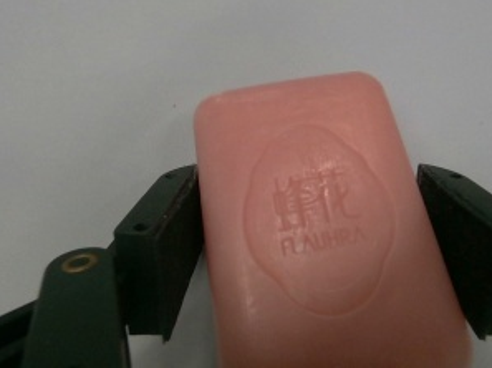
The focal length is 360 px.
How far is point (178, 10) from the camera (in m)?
0.143
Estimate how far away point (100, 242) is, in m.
0.108
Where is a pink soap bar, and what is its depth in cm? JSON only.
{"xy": [335, 297], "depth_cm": 6.6}
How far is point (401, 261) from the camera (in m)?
0.068
